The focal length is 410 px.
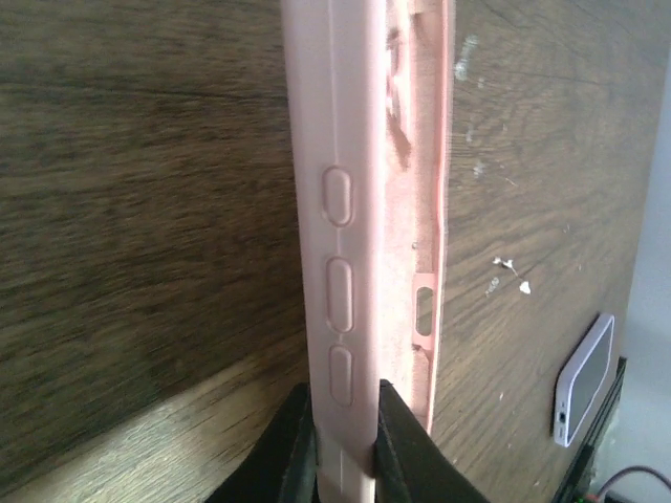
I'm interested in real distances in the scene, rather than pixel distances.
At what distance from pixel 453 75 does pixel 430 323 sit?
9.7 cm

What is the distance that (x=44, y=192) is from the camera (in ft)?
0.230

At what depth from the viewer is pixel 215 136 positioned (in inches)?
3.57

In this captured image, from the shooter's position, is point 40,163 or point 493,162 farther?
point 493,162

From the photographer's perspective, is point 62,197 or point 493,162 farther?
point 493,162

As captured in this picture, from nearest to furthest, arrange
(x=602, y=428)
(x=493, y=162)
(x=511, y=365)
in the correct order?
(x=493, y=162) → (x=511, y=365) → (x=602, y=428)

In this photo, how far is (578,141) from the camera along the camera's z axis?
0.284 meters

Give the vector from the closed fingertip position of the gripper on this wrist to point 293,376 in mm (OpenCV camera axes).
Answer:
(-14, 1, 25)

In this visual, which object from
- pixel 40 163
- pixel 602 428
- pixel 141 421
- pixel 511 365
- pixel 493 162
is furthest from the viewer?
pixel 602 428

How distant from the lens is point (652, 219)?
1.901 ft

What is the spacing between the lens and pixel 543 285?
0.281 metres

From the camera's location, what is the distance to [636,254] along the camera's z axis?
552 mm

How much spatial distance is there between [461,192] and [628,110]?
31.5 cm

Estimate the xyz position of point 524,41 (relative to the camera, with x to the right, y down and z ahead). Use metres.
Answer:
(0.089, -0.103, 0.196)

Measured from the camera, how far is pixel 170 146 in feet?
0.276

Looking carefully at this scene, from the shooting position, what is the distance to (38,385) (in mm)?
74

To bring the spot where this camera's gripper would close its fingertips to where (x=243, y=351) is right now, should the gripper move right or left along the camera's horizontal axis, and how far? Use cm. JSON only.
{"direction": "left", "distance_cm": 2.5}

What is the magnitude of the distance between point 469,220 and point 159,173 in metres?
0.139

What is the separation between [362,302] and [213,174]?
51mm

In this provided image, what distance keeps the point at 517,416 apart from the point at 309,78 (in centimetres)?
30.2

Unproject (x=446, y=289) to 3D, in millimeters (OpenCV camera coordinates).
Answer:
(46, 15, 180)

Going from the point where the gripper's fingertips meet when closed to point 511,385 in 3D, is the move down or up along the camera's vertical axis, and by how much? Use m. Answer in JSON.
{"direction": "down", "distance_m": 0.050}

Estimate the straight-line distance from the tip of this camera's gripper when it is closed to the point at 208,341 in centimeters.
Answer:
3.5

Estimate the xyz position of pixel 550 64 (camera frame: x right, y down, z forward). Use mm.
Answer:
(117, -106, 225)

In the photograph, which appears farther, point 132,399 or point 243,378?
point 243,378

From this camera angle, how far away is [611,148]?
35.6 cm

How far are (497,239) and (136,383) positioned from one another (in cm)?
17.9
